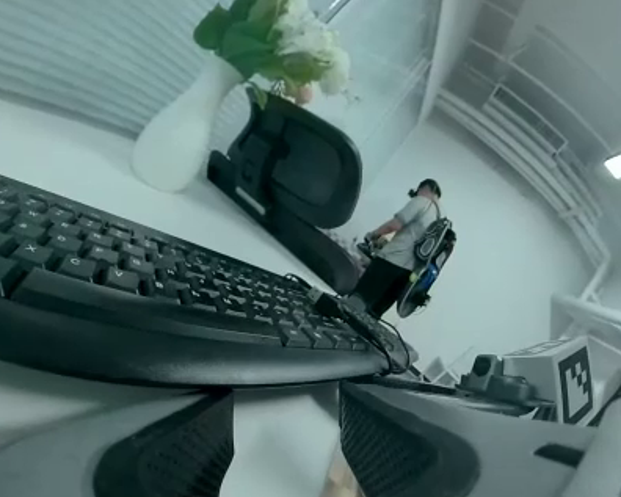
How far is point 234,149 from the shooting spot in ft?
1.691

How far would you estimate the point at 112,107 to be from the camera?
0.348 m

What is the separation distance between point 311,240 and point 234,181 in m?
0.233

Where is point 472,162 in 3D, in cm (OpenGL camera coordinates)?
(191.0, 103.0, -251.1)

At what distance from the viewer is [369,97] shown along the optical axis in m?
1.226

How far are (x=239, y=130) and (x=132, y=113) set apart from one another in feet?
1.072

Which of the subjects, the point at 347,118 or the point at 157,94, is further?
the point at 347,118

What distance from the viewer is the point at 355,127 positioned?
52.95 inches

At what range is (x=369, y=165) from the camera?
207.0cm

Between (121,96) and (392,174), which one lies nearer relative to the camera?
(121,96)

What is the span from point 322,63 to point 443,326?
295.4 centimetres

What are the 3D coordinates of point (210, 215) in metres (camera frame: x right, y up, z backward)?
(-0.159, 0.055, -0.362)

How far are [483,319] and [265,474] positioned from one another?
3.239m

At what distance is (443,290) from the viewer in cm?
254.7

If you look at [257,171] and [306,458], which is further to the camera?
[257,171]

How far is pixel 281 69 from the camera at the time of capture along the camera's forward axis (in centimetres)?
27.9

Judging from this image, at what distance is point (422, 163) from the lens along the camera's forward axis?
8.460ft

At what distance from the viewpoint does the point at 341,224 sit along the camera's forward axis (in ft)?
1.466

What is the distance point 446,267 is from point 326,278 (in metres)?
2.561

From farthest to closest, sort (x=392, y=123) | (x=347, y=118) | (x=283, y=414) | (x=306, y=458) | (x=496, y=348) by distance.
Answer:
(x=496, y=348) → (x=392, y=123) → (x=347, y=118) → (x=283, y=414) → (x=306, y=458)

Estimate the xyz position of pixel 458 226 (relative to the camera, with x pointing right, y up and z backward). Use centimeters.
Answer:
(168.2, 26.9, -253.2)

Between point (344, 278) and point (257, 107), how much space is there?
1.278ft

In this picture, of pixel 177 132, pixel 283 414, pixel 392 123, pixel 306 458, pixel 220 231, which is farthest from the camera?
pixel 392 123
